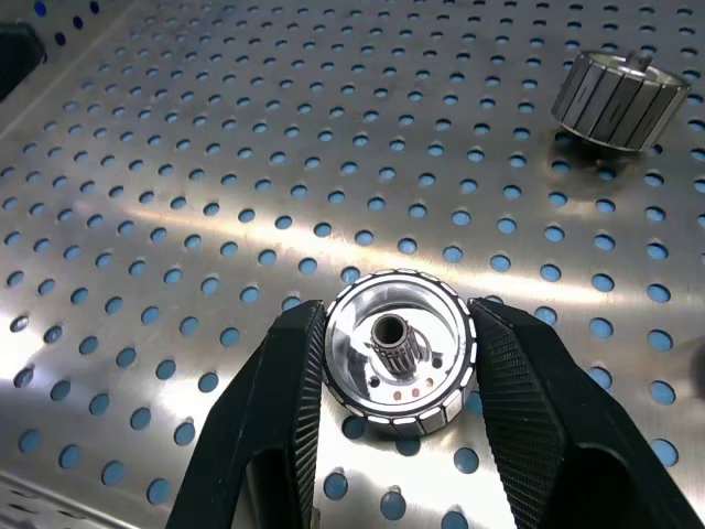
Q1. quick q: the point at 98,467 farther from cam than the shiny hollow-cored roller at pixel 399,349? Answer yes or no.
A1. yes

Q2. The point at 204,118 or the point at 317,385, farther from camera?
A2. the point at 204,118

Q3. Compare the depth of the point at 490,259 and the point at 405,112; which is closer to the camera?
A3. the point at 490,259

